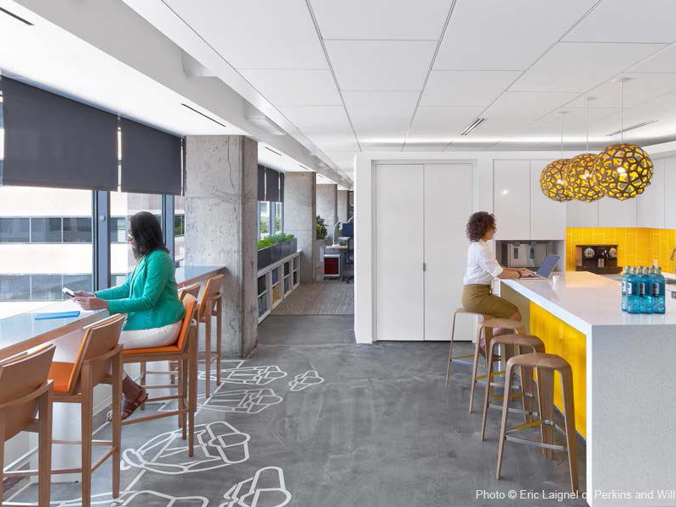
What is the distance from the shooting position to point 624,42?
302cm

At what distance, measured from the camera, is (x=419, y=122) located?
5612mm

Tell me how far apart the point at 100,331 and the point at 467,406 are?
118 inches

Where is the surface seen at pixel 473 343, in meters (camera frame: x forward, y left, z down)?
(6.54, -1.66, 1.10)

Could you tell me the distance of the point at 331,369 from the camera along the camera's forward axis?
5.52m

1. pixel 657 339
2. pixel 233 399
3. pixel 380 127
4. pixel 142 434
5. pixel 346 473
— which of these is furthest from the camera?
pixel 380 127

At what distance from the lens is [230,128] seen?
558 cm

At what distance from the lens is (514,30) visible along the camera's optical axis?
283cm

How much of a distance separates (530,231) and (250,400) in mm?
3927

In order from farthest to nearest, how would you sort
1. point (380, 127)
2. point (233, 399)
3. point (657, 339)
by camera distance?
point (380, 127), point (233, 399), point (657, 339)

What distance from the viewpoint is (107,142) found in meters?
4.55

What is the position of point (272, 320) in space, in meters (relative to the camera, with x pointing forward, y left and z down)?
(8.23, 1.01, 1.03)

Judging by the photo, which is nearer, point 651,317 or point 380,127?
point 651,317

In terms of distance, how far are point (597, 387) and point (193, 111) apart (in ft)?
12.4

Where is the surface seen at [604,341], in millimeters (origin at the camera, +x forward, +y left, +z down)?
(2756, -1377, 456)

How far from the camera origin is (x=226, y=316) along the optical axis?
6.06 metres

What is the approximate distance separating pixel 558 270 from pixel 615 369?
13.5 feet

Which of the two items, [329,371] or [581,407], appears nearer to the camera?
[581,407]

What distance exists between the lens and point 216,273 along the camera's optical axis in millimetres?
5854

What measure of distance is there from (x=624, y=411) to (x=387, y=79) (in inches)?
102

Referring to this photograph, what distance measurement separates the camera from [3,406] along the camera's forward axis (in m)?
2.00

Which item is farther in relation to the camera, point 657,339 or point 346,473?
point 346,473

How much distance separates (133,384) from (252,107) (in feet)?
11.0
